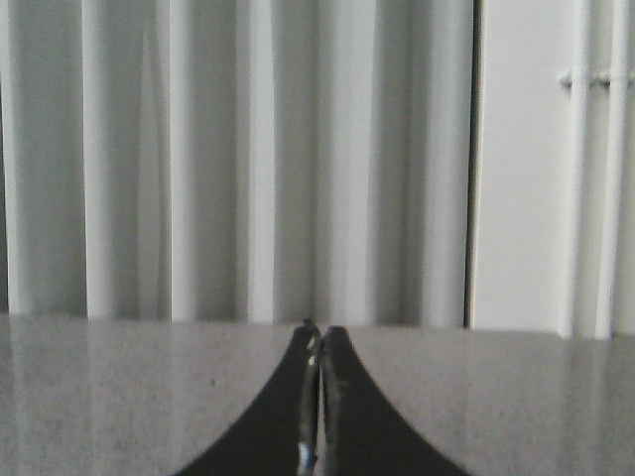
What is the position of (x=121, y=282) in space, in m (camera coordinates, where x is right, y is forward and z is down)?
(-0.305, 0.748, 0.084)

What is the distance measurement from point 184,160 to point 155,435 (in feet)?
1.389

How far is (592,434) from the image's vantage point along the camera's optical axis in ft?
1.315

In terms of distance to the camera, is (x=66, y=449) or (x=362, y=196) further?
(x=362, y=196)

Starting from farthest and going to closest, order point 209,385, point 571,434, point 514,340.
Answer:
point 514,340 > point 209,385 > point 571,434

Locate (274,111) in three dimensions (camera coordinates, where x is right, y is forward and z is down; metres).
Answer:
(-0.066, 0.691, -0.165)

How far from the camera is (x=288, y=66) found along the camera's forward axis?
0.699 m

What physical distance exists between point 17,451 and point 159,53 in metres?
0.562

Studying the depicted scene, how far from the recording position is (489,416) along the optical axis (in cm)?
43.0

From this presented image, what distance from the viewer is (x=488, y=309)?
0.683m

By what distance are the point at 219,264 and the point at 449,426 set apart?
43.6 cm

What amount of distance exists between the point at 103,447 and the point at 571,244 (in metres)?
0.591

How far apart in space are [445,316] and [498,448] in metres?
0.323

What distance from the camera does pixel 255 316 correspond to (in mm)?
719

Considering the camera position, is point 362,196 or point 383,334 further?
point 362,196

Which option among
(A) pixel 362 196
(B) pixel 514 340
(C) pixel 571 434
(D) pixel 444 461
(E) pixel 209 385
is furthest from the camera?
(A) pixel 362 196

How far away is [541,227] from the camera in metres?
0.669

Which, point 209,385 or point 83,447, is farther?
point 209,385

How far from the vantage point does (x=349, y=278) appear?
2.329ft

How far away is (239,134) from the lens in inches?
28.70

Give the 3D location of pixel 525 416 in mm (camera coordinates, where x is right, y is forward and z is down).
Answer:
(181, 433, 167)

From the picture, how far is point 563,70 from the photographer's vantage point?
0.662m

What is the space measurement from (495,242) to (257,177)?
1.148 ft
